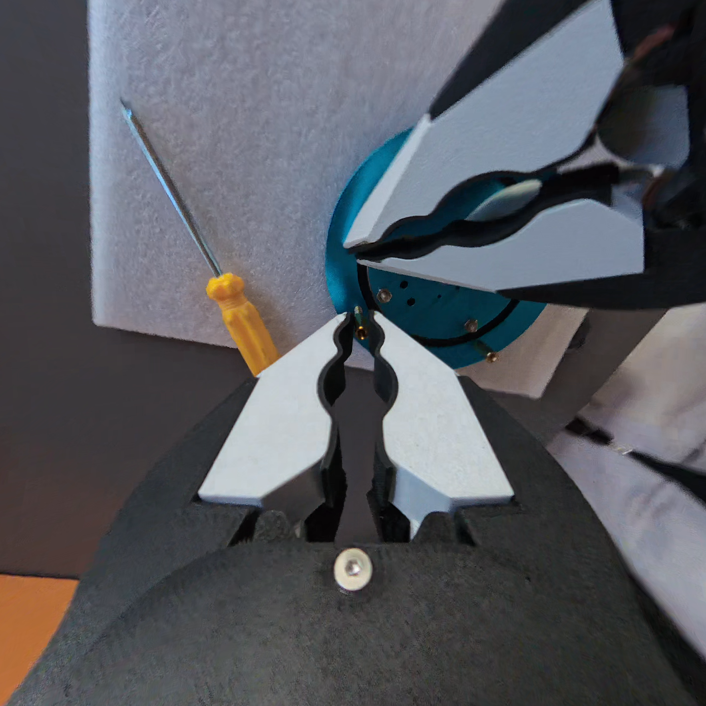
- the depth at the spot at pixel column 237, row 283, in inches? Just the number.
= 6.1
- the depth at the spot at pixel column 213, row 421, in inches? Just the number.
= 3.3
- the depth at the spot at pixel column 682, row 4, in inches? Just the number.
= 2.1
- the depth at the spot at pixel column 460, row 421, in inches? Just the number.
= 3.2
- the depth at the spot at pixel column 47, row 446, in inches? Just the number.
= 7.4
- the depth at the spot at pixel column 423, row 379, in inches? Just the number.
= 3.7
